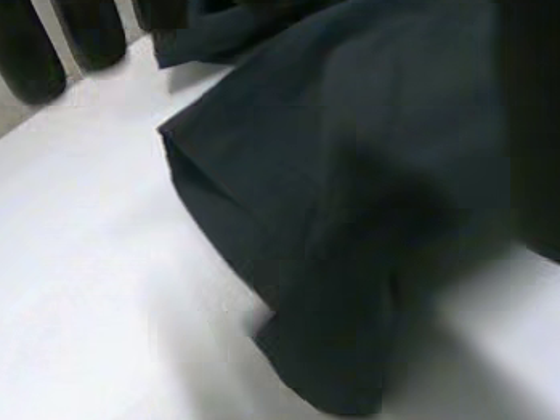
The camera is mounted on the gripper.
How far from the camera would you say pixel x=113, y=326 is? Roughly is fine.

The depth is 32 cm.

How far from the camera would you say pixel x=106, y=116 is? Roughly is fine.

The depth is 57 cm.

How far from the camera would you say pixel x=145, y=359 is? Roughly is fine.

The depth is 28 cm.

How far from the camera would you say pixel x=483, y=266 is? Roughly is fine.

The depth is 24 cm.

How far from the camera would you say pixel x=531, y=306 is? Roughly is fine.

The depth is 22 cm.

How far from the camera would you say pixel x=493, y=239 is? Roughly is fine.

The depth is 24 cm.

